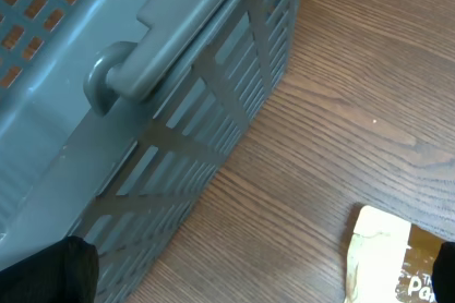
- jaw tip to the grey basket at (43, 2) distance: 369 millimetres
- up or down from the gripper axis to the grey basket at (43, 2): up
